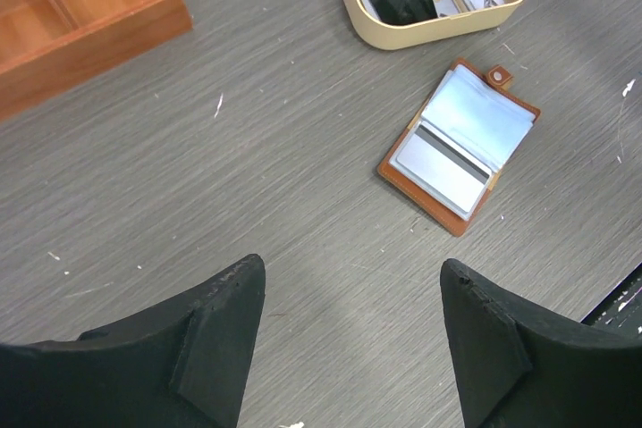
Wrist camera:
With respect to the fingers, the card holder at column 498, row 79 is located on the right.
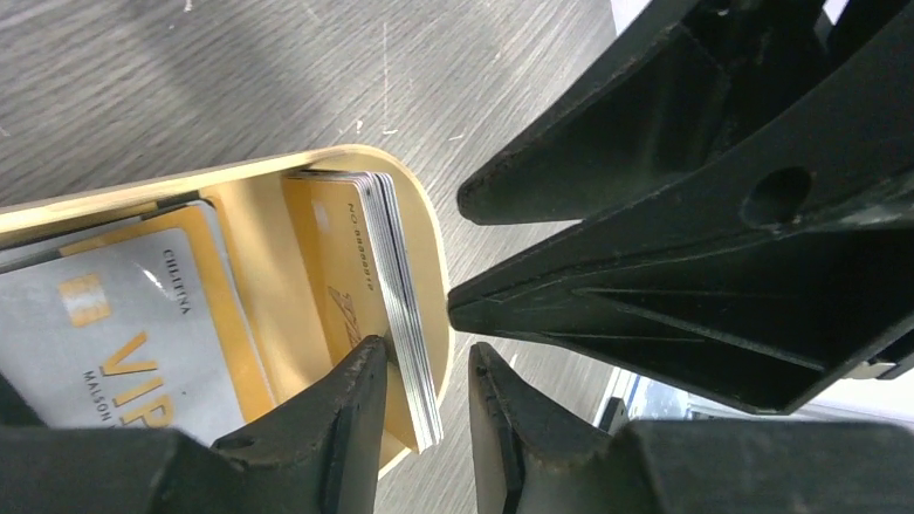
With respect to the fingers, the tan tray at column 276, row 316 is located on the left.
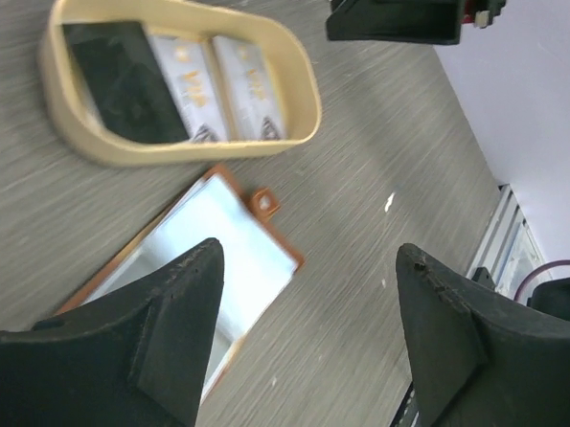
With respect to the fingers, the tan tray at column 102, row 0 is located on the left.
